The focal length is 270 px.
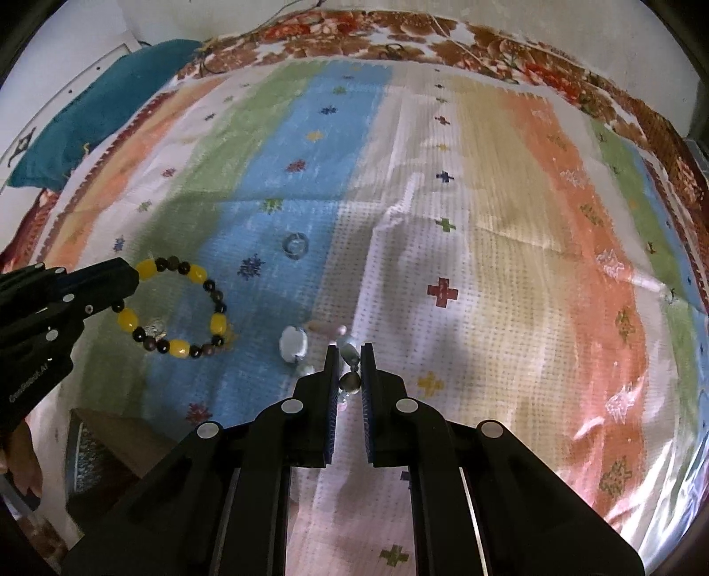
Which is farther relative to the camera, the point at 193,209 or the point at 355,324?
the point at 193,209

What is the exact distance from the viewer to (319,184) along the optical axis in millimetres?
227

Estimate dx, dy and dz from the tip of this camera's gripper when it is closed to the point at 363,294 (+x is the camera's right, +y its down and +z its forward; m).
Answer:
(0.005, -0.033, 0.048)

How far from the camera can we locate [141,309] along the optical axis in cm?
18.5

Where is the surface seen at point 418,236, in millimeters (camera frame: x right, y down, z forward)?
(47, -38, 192)

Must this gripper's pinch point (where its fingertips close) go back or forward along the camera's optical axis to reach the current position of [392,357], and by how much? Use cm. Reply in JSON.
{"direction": "forward", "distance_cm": 2.9}

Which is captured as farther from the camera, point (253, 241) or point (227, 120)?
point (227, 120)

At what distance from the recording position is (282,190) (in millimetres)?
228

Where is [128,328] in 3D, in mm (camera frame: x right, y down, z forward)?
(-122, 21, 109)

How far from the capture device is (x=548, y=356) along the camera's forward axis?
0.151m

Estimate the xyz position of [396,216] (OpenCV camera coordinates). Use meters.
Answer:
(0.032, -0.056, 0.202)

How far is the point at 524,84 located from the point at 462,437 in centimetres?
61.9

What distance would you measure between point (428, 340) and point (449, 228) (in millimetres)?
88

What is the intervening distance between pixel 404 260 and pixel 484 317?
0.218 feet

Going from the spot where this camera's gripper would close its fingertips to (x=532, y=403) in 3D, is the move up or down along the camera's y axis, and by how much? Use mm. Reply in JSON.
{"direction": "down", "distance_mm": 38}

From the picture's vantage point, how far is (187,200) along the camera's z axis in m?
0.239

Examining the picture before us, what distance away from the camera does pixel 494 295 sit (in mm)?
169

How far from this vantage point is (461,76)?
13.80 inches

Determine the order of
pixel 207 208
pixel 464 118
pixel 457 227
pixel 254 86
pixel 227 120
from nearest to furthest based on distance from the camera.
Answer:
pixel 457 227
pixel 207 208
pixel 464 118
pixel 227 120
pixel 254 86

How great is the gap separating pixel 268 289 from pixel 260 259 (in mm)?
27

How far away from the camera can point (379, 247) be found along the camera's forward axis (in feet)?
0.627

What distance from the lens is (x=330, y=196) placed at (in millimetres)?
218

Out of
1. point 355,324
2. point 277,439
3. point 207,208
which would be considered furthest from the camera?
point 207,208

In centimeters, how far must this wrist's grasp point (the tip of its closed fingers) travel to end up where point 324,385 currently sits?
4.0

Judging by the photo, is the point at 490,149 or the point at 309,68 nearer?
the point at 490,149

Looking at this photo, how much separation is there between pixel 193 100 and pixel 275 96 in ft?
0.725

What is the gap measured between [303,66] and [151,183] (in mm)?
349
